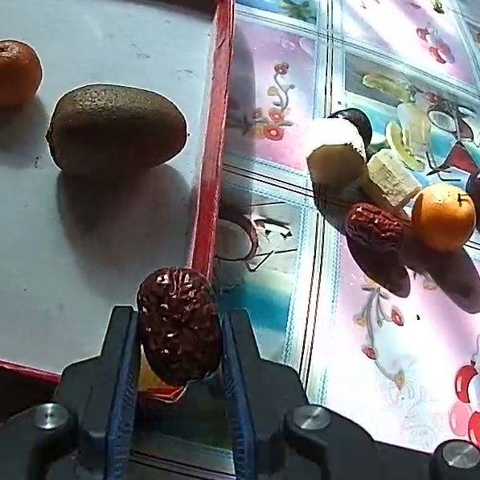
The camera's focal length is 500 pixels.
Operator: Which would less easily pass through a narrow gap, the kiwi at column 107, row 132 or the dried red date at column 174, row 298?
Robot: the kiwi
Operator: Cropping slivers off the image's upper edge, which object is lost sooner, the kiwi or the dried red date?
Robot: the kiwi
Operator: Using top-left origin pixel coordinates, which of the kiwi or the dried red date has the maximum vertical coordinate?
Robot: the dried red date
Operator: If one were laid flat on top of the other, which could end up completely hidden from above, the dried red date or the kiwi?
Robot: the dried red date
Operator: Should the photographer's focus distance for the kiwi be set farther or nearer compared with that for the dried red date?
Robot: farther
